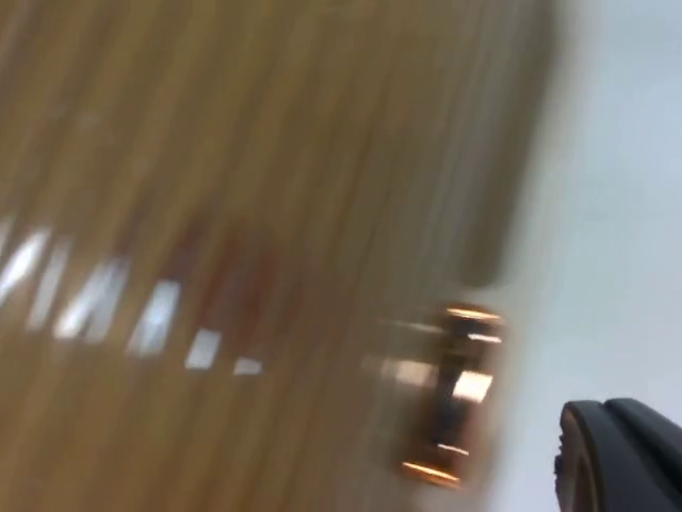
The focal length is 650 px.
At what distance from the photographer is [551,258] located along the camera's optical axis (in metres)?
0.307

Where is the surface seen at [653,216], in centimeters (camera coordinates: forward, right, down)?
(30.0, 14.1, -2.4)

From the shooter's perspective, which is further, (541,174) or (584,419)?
(541,174)

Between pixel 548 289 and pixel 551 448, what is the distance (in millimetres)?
191

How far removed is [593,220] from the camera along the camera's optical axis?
1.009 feet

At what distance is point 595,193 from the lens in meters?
0.312

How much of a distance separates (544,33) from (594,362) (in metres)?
0.174

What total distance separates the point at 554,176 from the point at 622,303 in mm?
70

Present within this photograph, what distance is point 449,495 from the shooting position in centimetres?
28.0

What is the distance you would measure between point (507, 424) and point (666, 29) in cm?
21.1

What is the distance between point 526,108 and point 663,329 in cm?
12.6

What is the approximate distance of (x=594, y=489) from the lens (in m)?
0.112

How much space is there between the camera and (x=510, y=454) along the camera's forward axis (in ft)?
0.931

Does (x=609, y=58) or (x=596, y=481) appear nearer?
(x=596, y=481)

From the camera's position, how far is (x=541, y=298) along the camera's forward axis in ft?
0.991

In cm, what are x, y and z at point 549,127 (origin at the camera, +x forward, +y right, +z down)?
(32.9, 10.2, -7.0)

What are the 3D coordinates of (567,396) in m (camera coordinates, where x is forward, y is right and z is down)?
(0.284, 0.096, 0.056)

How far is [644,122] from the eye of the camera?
0.316m

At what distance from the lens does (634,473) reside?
11.3 centimetres

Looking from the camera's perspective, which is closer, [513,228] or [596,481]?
[596,481]
